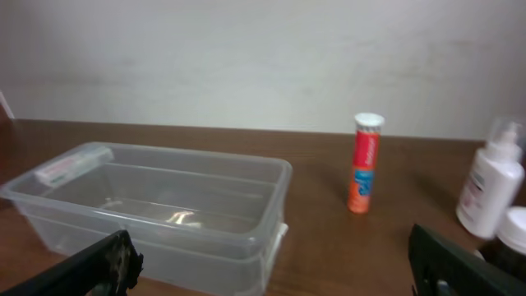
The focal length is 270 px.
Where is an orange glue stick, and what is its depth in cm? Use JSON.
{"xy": [370, 120], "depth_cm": 31.4}
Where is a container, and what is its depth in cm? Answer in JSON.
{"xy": [194, 201], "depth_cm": 38.3}
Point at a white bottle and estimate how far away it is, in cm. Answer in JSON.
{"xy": [496, 177], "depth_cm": 28.2}
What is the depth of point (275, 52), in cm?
56.4
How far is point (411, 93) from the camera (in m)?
0.53
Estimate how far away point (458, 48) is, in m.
0.47
